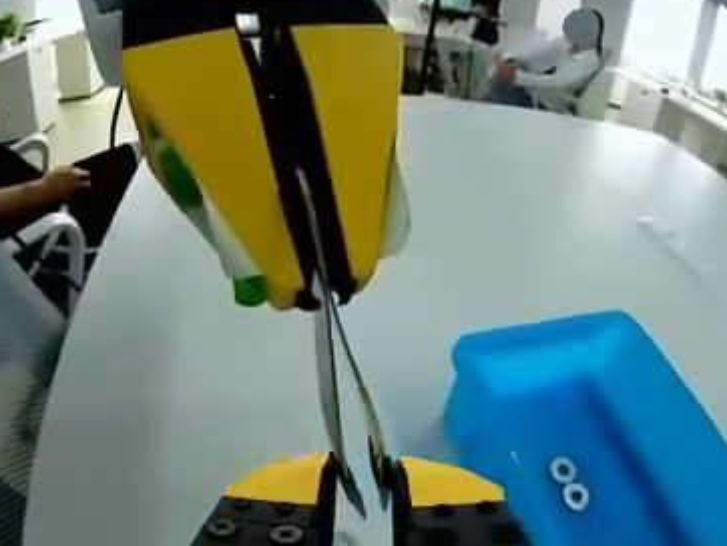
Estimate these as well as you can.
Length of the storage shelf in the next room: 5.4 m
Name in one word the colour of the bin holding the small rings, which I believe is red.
Blue
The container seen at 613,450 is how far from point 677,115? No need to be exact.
3162 mm.
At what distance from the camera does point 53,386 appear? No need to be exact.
193 mm.
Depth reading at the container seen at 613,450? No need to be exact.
197 mm.
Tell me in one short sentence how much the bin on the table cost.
I can't tell the bin's price from a photo.
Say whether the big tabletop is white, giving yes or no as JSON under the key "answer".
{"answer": "yes"}
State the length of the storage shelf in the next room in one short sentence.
The storage shelf is 5.4 m long.
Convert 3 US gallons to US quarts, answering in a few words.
12 US quarts
